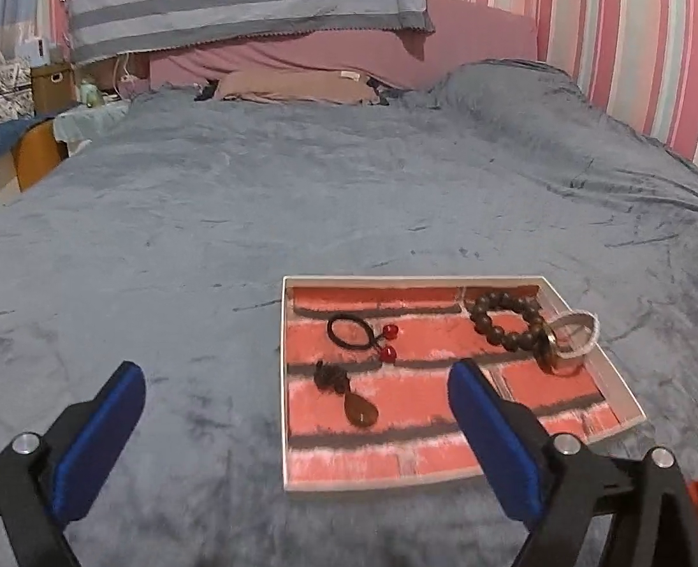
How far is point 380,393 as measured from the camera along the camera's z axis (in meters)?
0.34

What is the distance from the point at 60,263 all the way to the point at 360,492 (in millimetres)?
468

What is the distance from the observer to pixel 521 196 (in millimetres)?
789

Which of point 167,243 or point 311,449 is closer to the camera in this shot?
point 311,449

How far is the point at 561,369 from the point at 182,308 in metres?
0.42

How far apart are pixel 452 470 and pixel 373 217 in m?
0.43

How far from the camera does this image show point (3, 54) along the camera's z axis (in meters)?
1.12

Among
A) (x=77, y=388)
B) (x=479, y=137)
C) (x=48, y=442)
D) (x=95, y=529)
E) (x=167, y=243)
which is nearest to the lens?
(x=48, y=442)

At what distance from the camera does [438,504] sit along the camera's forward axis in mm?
252

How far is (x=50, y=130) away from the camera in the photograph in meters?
1.32

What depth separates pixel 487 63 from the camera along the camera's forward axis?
155.0 cm

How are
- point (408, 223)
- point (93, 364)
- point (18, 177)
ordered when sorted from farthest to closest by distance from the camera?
point (18, 177), point (408, 223), point (93, 364)

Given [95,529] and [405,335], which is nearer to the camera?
[95,529]

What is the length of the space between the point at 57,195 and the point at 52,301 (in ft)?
1.20

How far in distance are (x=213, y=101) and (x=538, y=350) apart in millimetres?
1357

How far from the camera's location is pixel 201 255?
1.598ft

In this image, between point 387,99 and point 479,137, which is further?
point 387,99

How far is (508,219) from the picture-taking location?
0.68 metres

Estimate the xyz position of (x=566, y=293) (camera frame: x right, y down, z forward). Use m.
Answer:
(0.313, 0.020, 0.503)

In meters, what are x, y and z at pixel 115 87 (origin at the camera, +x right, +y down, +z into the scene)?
(-1.152, -0.978, 1.532)

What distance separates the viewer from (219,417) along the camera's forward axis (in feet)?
0.97

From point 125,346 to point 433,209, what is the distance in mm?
534

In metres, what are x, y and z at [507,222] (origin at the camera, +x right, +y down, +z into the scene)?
(0.287, -0.103, 0.663)
